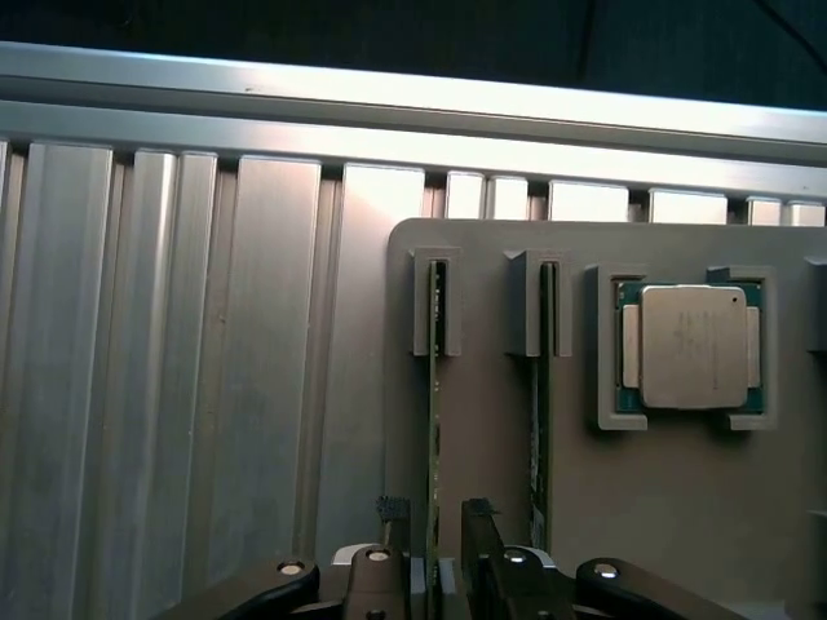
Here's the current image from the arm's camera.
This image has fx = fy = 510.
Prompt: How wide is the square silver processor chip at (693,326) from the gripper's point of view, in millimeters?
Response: 38 mm

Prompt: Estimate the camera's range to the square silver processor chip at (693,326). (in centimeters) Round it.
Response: 17 cm

